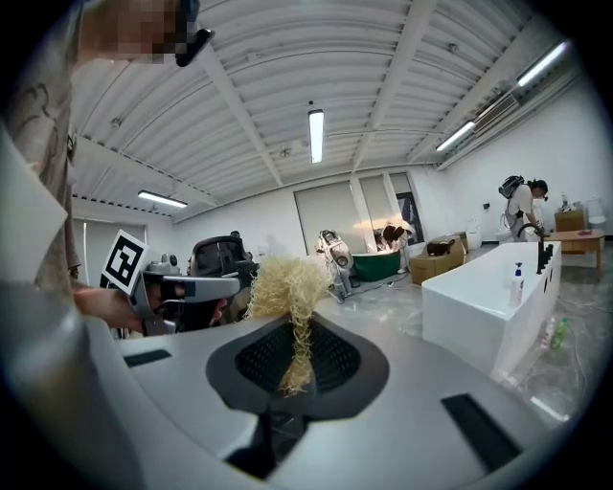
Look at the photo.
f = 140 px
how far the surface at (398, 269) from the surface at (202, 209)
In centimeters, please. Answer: About 526.9 cm, straight-line.
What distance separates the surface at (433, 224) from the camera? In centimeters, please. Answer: About 322.6 cm.
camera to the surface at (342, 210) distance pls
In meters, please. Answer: Roughly 3.671 m from the viewpoint.
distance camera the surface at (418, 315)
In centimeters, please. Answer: The camera is 129.5 cm from the surface at (418, 315).
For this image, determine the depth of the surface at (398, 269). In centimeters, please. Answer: It's roughly 276.4 cm from the lens.
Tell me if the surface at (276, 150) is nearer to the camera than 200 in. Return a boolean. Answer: True
